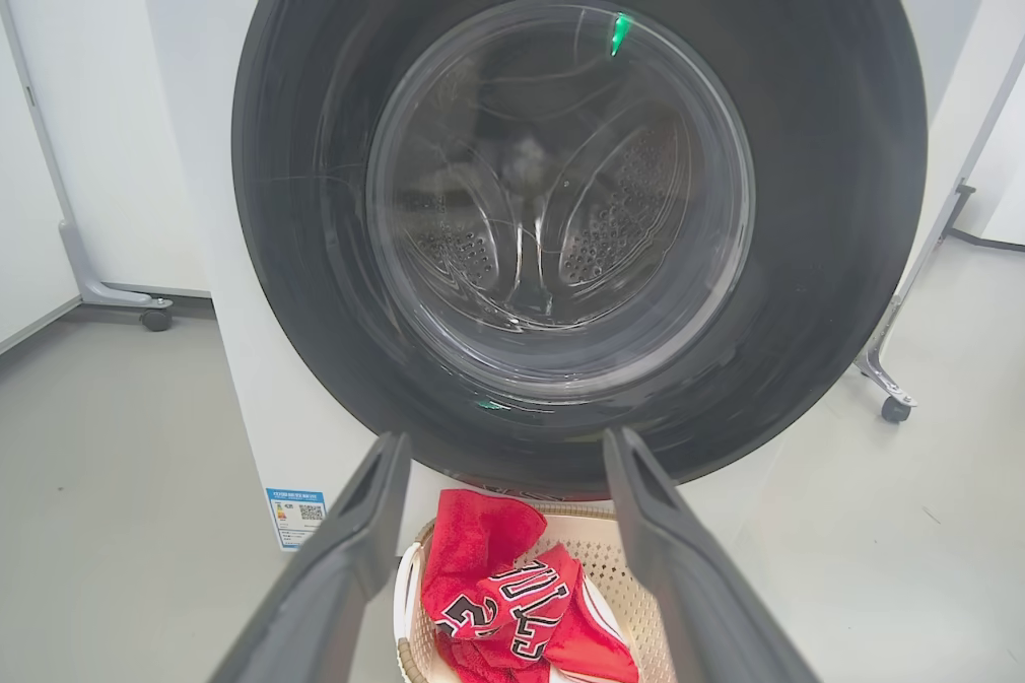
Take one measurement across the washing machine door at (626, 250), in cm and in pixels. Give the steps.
Actual size ≈ 46.3 cm
Endpoints: (248, 250), (909, 250)
Apparent size = 909 − 248 = 661 px
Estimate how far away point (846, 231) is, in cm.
31.6
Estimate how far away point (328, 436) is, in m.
0.520
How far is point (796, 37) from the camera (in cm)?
27.2
